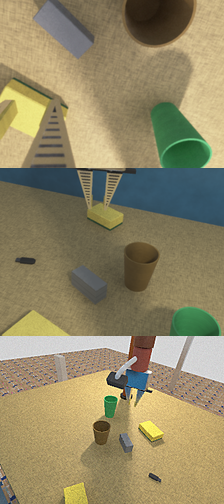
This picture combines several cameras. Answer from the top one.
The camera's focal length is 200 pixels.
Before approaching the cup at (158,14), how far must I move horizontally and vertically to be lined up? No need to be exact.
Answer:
Go 13 centimeters right and 2 centimeters up.
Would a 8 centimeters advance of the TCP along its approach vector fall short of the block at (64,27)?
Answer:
Yep
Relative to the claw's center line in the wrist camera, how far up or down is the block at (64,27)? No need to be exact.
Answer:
You need 1 centimeter up.
